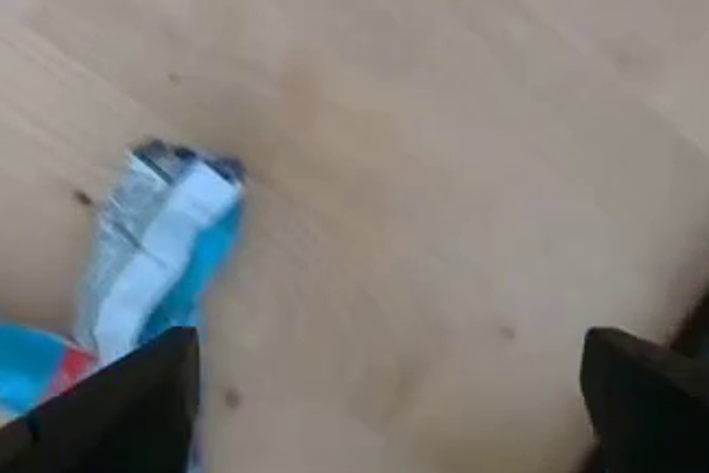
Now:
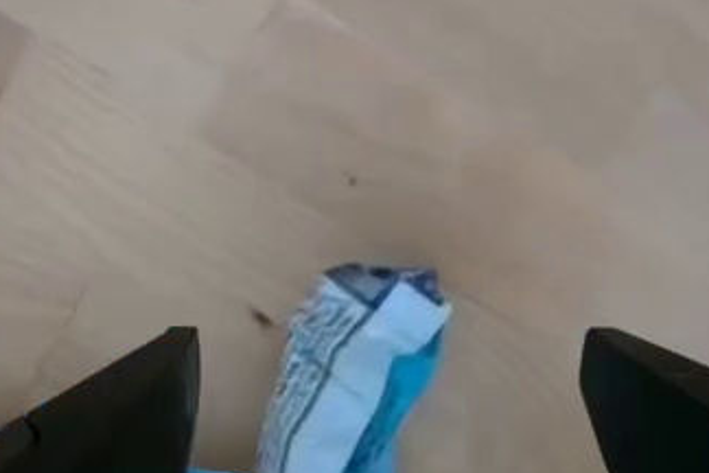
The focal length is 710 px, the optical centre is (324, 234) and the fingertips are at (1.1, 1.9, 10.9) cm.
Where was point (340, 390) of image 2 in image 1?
[147, 259]
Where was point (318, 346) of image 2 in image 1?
[129, 219]
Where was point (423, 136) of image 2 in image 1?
[235, 42]
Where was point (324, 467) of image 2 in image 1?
[128, 325]
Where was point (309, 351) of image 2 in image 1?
[122, 224]
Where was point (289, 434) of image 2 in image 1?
[101, 298]
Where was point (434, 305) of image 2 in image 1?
[228, 184]
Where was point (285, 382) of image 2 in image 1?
[99, 250]
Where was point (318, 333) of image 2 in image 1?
[129, 208]
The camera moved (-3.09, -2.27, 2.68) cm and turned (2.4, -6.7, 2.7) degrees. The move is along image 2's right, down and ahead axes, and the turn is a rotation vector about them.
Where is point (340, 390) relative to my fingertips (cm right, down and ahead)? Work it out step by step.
Match in image 1: (147, 259)
Lens distortion: small
Without the rotation = (147, 259) rotated by (-2.4, 6.7, -2.7) degrees = (235, 294)
Shift in x = 235 − 340 = -105 px
Pixels from centre = 235 − 324 = -89 px
Depth = (focal length × move right − pixels from centre × move ahead) ÷ shift = (710 × (-3.09) − (-89) × 2.68) ÷ (-105) = (-2193.9 − (-238.52)) ÷ (-105) = -1955.38 ÷ (-105) = 18.6 cm
Right of the camera = (x − centre x) × depth ÷ focal length = (340 − 324) × 18.6 ÷ 710 = 0.4 cm
Down from the camera = (y − centre y) × depth ÷ focal length = (390 − 234) × 18.6 ÷ 710 = 4.1 cm
Offset = (right, down, depth) − fingertips = (0.4, 4.1, 18.6) − (1.1, 1.9, 10.9) = (-0.7, 2.2, 7.7) cm
Would closing now pinch that exact spot? no
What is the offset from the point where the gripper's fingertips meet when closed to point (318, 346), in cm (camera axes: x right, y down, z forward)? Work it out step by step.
Match in image 1: (129, 219)
Lens distortion: small
Without the rotation = (129, 219) rotated by (-2.4, 6.7, -2.7) degrees = (216, 256)
Shift in x = 216 − 318 = -102 px
Pixels from centre = 216 − 324 = -108 px
Depth = (focal length × move right − pixels from centre × move ahead) ÷ shift = (710 × (-3.09) − (-108) × 2.68) ÷ (-102) = (-2193.9 − (-289.44)) ÷ (-102) = -1904.46 ÷ (-102) = 18.7 cm
Right of the camera = (x − centre x) × depth ÷ focal length = (318 − 324) × 18.7 ÷ 710 = -0.2 cm
Down from the camera = (y − centre y) × depth ÷ focal length = (346 − 234) × 18.7 ÷ 710 = 2.9 cm
Offset = (right, down, depth) − fingertips = (-0.2, 2.9, 18.7) − (1.1, 1.9, 10.9) = (-1.3, 1.0, 7.8) cm
Would closing now pinch that exact spot? no
